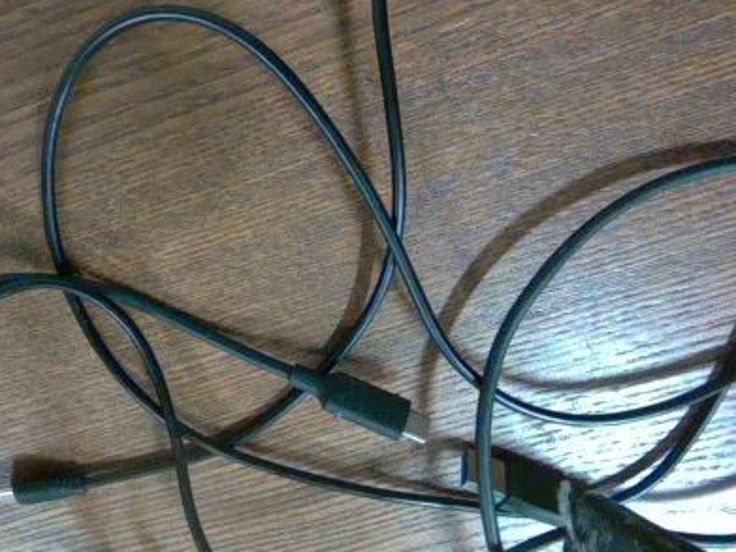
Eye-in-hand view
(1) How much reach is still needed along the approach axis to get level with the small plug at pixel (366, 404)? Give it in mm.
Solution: 74 mm.
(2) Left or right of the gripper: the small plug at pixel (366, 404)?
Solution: Right.
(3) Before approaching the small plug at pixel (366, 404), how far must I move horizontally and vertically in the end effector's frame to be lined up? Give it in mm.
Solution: Right 24 mm; down 29 mm.
